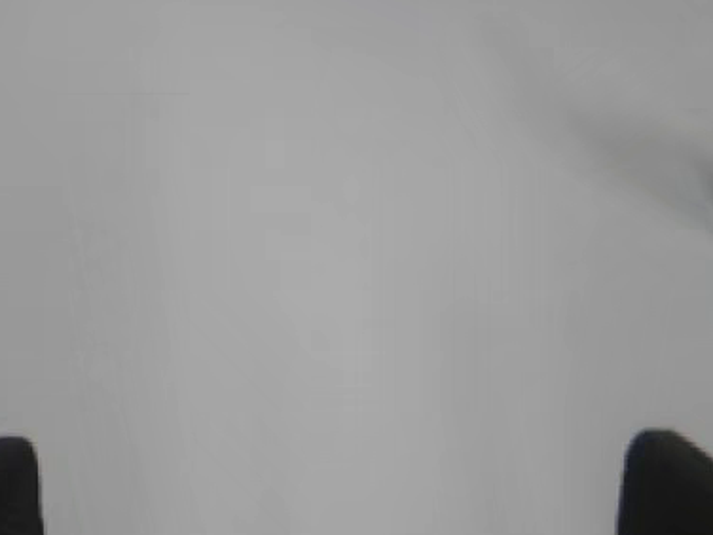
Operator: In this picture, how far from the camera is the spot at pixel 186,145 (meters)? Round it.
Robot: 0.52m
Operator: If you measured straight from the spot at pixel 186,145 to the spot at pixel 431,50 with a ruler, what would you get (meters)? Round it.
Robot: 0.18m
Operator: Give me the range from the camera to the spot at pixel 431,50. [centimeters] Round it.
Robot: 60cm
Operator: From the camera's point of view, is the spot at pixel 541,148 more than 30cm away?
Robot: yep
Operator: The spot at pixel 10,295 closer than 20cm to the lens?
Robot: nope
